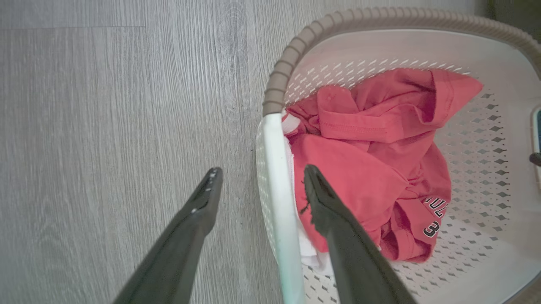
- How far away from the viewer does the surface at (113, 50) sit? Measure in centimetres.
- Roughly 22.6 cm from the viewpoint.
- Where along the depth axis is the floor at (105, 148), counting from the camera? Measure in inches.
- Its depth is about 8.6 in.
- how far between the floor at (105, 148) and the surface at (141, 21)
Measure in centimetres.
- About 15.3 cm, straight-line.
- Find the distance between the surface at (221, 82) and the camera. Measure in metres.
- About 0.254 m.
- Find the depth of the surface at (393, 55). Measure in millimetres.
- 182 mm, roughly.
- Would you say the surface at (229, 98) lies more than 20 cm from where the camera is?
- yes
